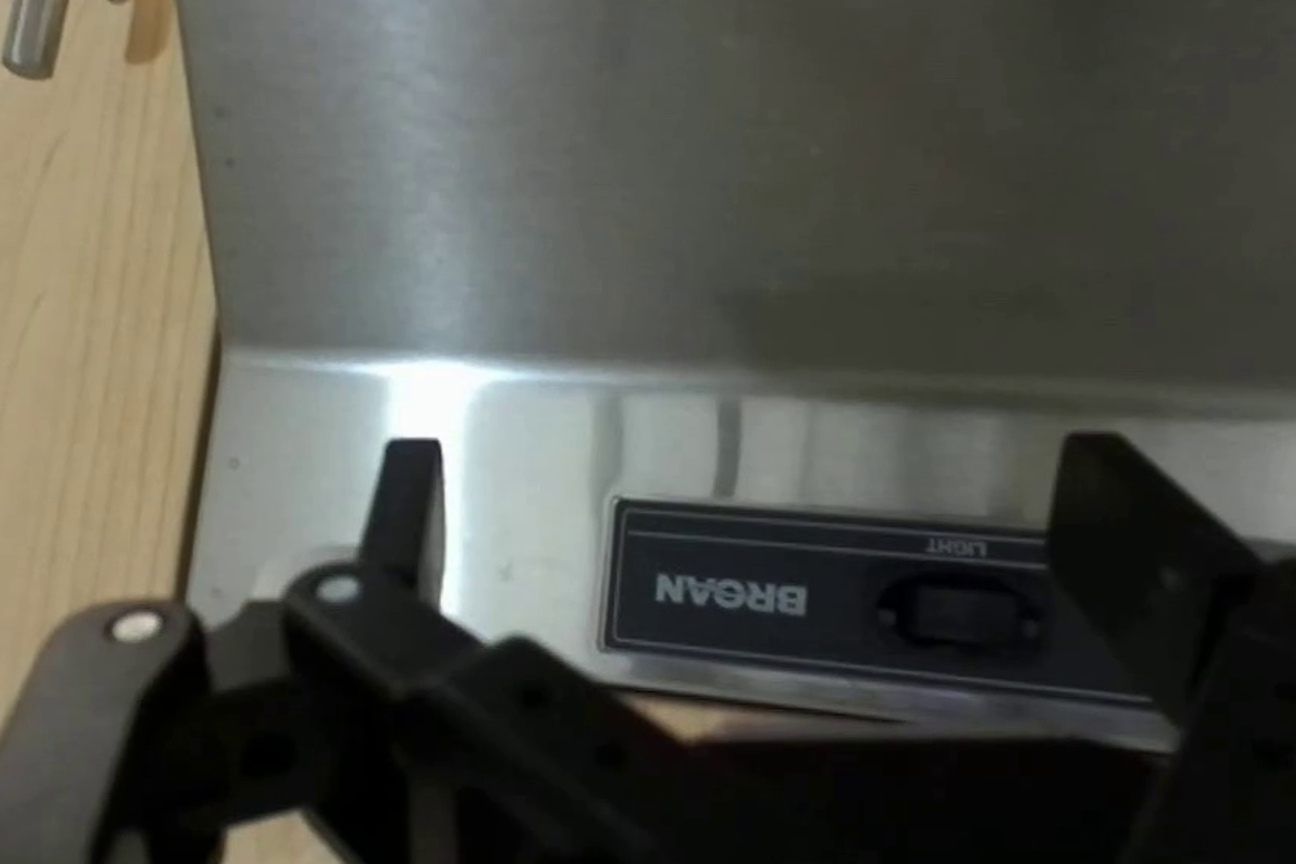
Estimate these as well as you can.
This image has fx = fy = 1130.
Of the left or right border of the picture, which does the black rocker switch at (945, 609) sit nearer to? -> right
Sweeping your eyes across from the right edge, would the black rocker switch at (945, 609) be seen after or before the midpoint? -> before
